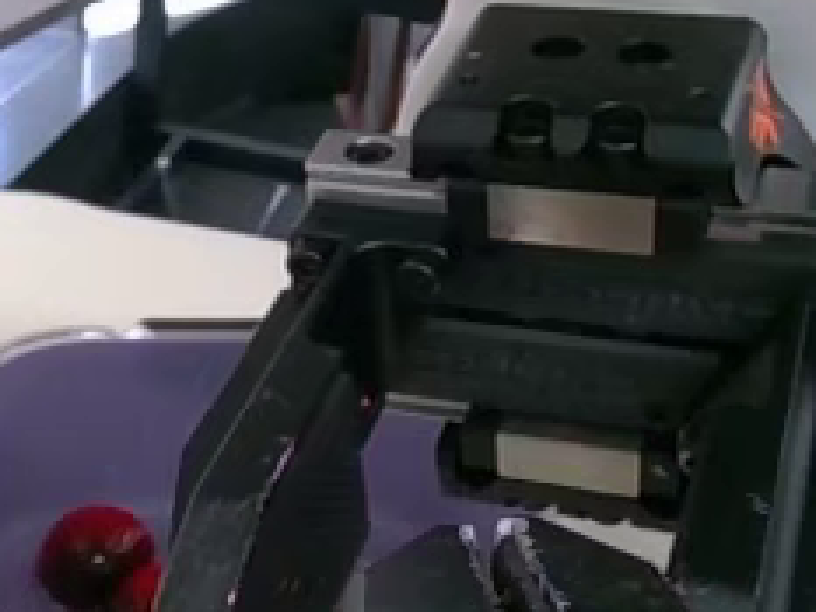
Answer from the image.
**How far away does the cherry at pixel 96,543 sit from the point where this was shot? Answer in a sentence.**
Seen from the camera, the cherry at pixel 96,543 lies at a depth of 36.9 cm.

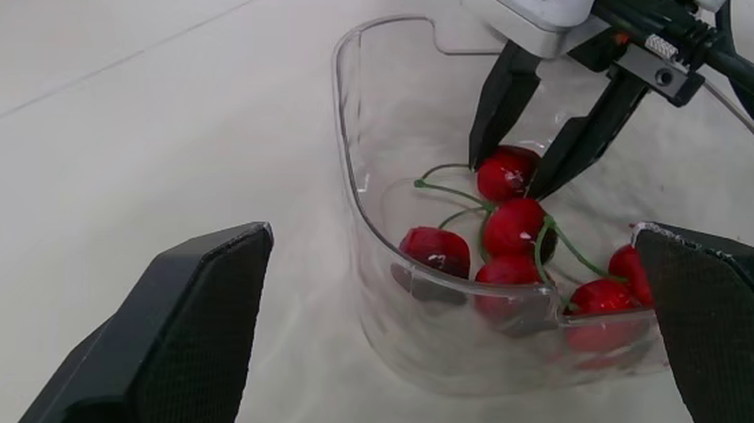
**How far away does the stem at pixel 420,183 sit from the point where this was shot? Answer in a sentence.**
Seen from the camera, the stem at pixel 420,183 lies at a depth of 24.7 cm.

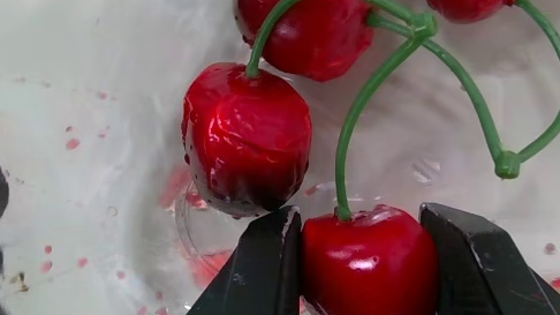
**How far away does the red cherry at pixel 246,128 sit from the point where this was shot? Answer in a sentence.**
Seen from the camera, the red cherry at pixel 246,128 lies at a depth of 8.6 cm.

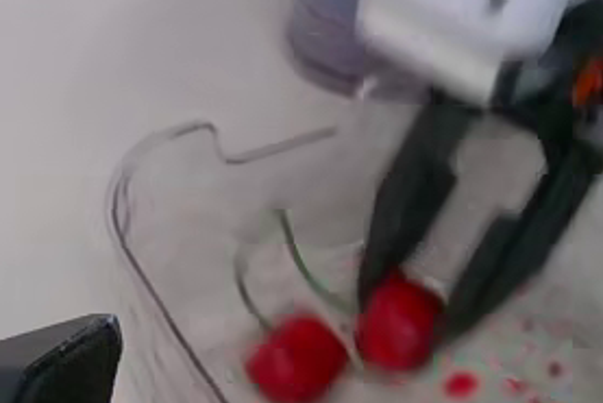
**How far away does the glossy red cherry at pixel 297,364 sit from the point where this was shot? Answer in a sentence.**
Seen from the camera, the glossy red cherry at pixel 297,364 lies at a depth of 26.0 cm.

